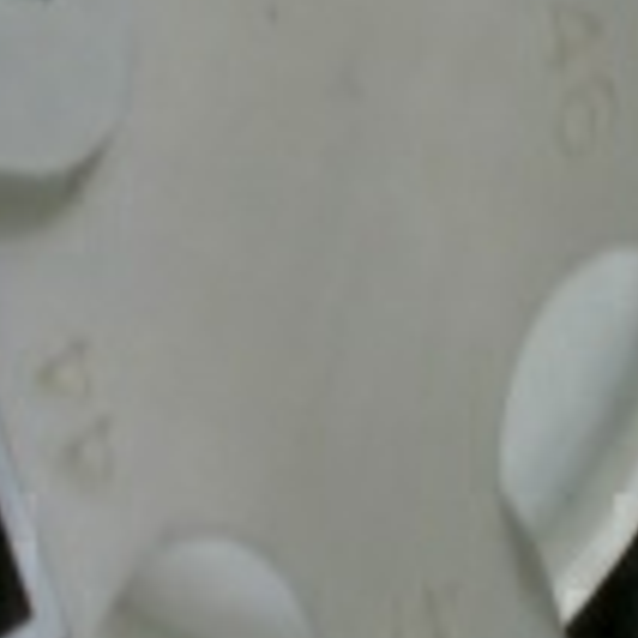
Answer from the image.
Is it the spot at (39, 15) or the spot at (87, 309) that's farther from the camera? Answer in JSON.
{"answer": "spot at (39, 15)"}
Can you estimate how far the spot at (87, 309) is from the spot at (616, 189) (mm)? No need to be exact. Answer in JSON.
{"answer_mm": 51}
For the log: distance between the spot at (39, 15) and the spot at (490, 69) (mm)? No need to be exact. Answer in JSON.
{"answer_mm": 133}
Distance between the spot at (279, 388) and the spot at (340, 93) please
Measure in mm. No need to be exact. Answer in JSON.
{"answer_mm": 18}
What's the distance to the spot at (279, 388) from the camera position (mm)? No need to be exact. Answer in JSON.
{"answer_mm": 94}
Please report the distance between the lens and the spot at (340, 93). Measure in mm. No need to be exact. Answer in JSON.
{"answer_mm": 88}
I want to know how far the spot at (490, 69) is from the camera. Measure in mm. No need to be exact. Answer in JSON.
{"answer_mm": 87}
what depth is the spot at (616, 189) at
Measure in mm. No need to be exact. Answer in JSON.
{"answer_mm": 89}
